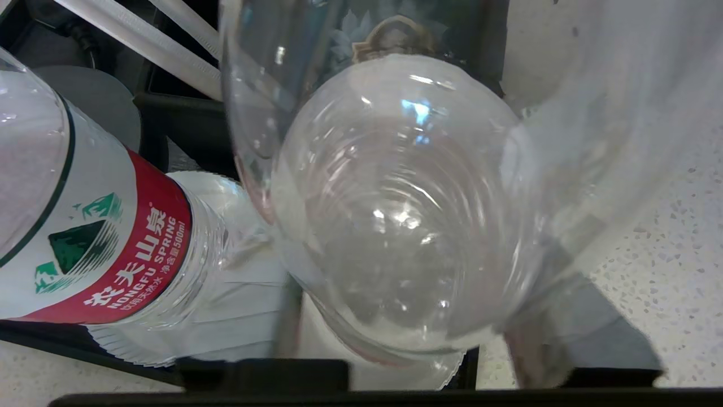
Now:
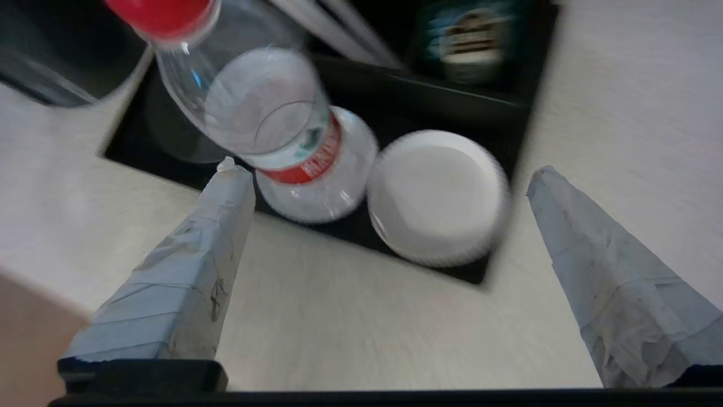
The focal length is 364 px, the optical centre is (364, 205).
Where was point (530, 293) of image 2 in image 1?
out of view
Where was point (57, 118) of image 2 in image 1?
out of view
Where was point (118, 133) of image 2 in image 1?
out of view
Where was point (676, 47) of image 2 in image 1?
[648, 59]
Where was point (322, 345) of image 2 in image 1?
out of view
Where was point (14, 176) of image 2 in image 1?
out of view
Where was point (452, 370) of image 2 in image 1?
out of view
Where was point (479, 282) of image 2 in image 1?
out of view
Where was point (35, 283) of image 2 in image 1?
out of view
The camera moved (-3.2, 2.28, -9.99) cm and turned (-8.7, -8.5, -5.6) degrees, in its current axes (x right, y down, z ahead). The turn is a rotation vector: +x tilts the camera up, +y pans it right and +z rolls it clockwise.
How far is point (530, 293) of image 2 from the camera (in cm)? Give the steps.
Match in image 1: out of view, so can't triangulate
Depth ≈ 23.9 cm
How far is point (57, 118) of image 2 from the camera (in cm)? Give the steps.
Match in image 1: out of view, so can't triangulate
Depth ≈ 33.4 cm
